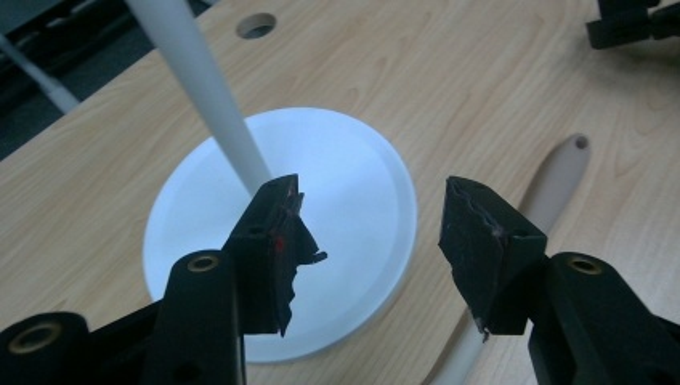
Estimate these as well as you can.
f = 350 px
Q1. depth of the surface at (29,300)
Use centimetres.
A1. 26.8 centimeters

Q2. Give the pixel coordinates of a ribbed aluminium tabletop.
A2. can't see any ribbed aluminium tabletop

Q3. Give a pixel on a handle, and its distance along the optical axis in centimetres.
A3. (554,175), 25.6 centimeters

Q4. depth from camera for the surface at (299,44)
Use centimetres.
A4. 37.9 centimeters

